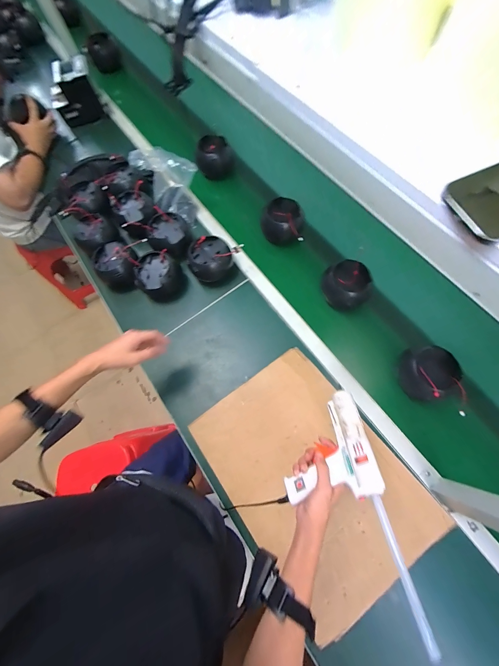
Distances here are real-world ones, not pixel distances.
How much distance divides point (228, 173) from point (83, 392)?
132.0 cm

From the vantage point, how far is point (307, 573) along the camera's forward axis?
37.3 cm

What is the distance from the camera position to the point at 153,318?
767 millimetres

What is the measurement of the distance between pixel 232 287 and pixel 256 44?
49.7 centimetres

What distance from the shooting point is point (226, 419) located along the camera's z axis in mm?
666

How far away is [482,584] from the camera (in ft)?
2.008

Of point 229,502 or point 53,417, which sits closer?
point 53,417

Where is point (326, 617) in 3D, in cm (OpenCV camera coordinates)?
(15.3, 56.1, 52.4)

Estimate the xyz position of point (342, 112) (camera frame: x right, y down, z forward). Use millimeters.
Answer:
(143, -342, 411)

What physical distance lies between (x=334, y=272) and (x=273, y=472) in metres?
0.517

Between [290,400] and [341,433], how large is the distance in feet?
0.688

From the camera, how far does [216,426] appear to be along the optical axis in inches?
26.12

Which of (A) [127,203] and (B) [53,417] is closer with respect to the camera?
(B) [53,417]

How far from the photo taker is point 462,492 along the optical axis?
49.8 centimetres

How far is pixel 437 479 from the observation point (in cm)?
58.6

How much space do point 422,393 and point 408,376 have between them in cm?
5.0

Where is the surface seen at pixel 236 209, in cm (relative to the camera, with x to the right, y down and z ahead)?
(-5.3, -49.4, 106.6)

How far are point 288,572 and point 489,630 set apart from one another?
0.566 m

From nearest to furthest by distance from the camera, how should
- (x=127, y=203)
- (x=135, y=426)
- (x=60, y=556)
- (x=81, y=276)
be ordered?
(x=60, y=556), (x=127, y=203), (x=135, y=426), (x=81, y=276)

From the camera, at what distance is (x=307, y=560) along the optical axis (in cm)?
38.2

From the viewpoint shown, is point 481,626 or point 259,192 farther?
point 259,192

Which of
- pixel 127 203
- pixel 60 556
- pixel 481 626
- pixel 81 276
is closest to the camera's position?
pixel 60 556

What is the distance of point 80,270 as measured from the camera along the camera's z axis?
1741 millimetres
